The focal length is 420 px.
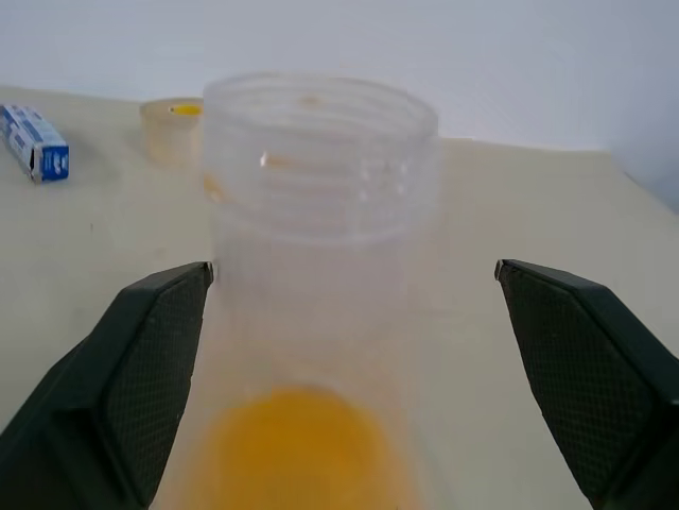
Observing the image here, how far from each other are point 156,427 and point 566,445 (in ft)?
0.24

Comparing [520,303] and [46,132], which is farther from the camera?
[46,132]

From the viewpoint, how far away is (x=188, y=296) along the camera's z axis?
0.09 m

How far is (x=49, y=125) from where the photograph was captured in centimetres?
40.9

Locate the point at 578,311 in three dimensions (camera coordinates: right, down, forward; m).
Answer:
(0.042, 0.010, 0.071)

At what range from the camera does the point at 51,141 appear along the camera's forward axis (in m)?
0.38

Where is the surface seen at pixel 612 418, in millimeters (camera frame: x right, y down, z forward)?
(43, 25, 63)

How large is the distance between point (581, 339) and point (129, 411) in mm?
73

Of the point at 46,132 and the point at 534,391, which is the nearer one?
the point at 534,391

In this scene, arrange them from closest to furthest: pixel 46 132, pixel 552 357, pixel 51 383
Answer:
pixel 51 383, pixel 552 357, pixel 46 132

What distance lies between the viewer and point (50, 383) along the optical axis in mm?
57

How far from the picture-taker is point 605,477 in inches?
2.55

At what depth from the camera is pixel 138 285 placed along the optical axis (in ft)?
0.25

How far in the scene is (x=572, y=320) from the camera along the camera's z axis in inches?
2.85

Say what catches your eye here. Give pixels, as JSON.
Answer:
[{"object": "orange liquid", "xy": [302, 446]}]

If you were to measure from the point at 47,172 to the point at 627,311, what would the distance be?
44.1 centimetres

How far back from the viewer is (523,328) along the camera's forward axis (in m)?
0.09

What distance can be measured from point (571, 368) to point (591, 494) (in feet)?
0.07
